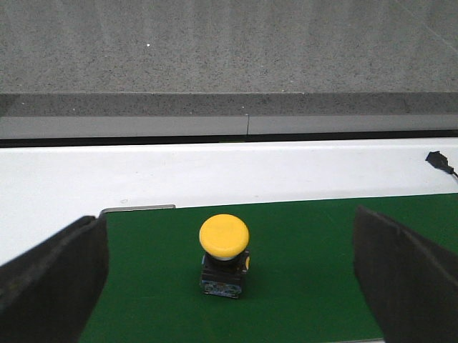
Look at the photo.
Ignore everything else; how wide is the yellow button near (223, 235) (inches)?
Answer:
1.4 inches
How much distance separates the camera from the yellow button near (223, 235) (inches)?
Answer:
10.0 inches
